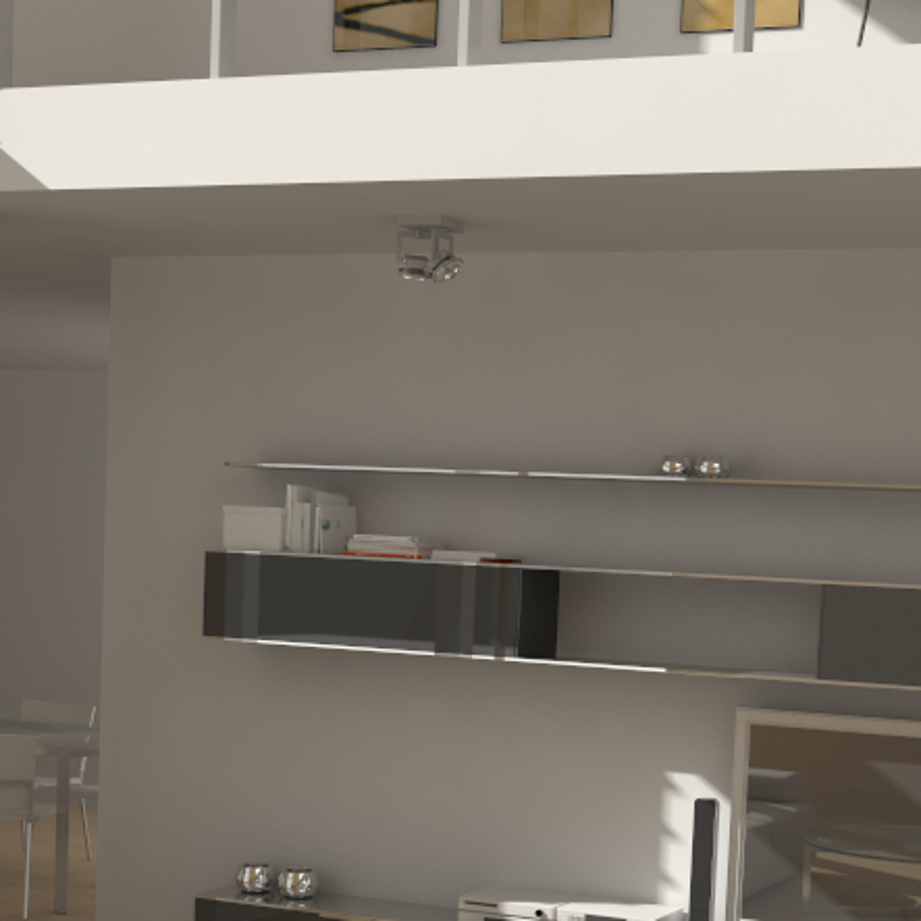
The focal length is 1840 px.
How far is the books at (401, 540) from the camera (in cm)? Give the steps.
Edge pixels: (348, 540), (443, 541)
True span: about 32.0 cm
Apparent span = sqrt((443 - 348)^2 + (541 - 540)^2) = 95 px
Depth = focal length * true span / apparent span = 1840 * 32.0 / 95 = 619.8 cm
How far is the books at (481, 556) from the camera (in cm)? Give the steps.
Edge pixels: (430, 555), (521, 560)
True span: about 30.3 cm
Apparent span = sqrt((521 - 430)^2 + (560 - 555)^2) = 91 px
Depth = focal length * true span / apparent span = 1840 * 30.3 / 91 = 612.7 cm
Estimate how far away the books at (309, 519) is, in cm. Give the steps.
Edge pixels: (307, 486), (307, 554)
True span: about 23.5 cm
Apparent span = 554 - 486 = 68 px
Depth = focal length * true span / apparent span = 1840 * 23.5 / 68 = 635.9 cm
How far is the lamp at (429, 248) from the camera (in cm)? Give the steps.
Edge pixels: (397, 260), (462, 260)
True span: about 19.9 cm
Apparent span = 462 - 397 = 65 px
Depth = focal length * true span / apparent span = 1840 * 19.9 / 65 = 563.3 cm
